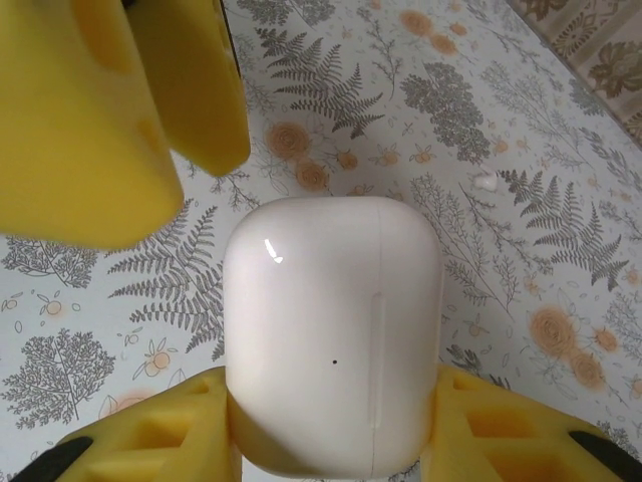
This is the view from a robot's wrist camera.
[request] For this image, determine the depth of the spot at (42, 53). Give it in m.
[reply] About 0.040 m.
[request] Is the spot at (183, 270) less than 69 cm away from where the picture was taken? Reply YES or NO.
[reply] YES
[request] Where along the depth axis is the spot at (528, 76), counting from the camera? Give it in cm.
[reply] About 46.6 cm from the camera.
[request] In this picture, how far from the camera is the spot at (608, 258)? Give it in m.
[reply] Roughly 0.389 m.
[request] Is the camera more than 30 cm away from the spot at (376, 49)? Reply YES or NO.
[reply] YES
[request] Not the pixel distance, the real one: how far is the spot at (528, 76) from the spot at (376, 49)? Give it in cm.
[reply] 19.3 cm or so.
